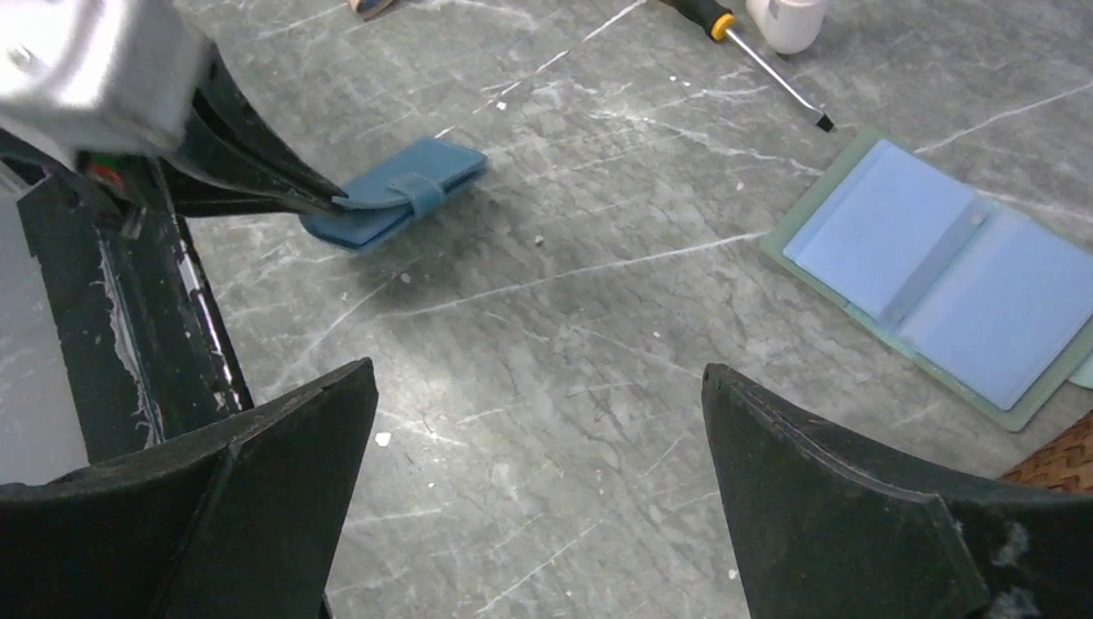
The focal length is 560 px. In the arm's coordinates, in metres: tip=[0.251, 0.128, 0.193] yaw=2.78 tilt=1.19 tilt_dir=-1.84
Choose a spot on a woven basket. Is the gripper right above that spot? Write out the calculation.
Woven basket: at (1057, 470)
Where the gripper would land: (616, 435)
Offset right in the picture ≈ 0.196 m
Offset up in the picture ≈ -0.020 m
Picture right, in the arm's axes = (cos(yaw), sin(yaw)) = (cos(2.78), sin(2.78)) = (-0.935, 0.354)
Picture up, in the arm's axes = (-sin(yaw), cos(yaw)) = (-0.354, -0.935)
Move = offset right · picture right + offset up · picture up = 0.196 · (-0.935, 0.354) + (-0.020) · (-0.354, -0.935) = (-0.176, 0.088) m
Goal = tip + move = (0.251, 0.128) + (-0.176, 0.088) = (0.075, 0.216) m
Length of the move = √((-0.176)² + 0.088²) = 0.197 m
Lined up (within 0.02 m)? 0.197 ≥ 0.02, so no
